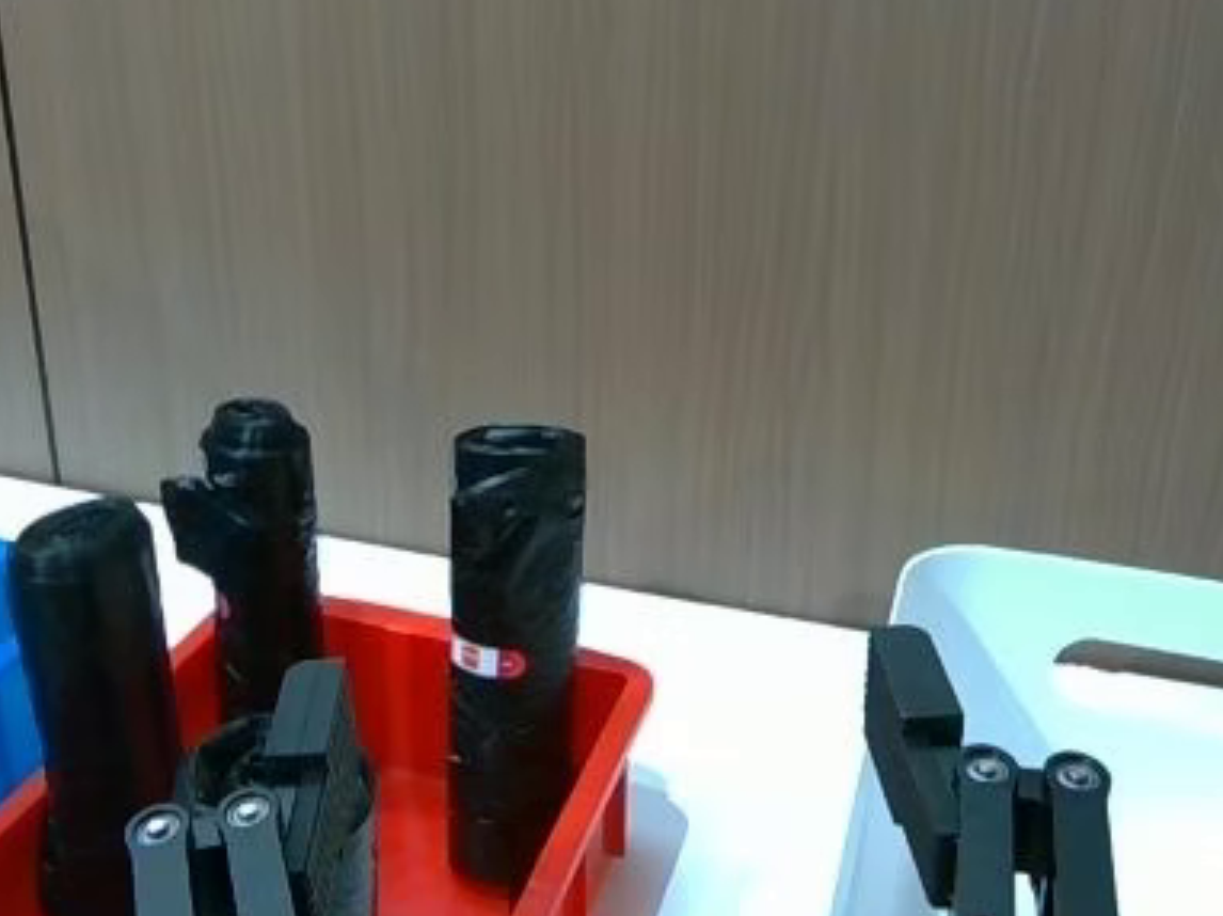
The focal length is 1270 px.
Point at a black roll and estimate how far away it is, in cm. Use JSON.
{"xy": [517, 507], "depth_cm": 41.3}
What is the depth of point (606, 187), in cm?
58.7
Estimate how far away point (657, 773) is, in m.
0.52
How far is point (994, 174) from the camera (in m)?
0.53
